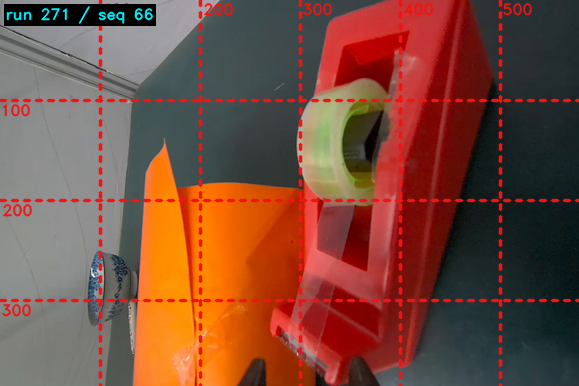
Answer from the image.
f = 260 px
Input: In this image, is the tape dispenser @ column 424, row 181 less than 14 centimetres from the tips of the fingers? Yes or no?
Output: yes
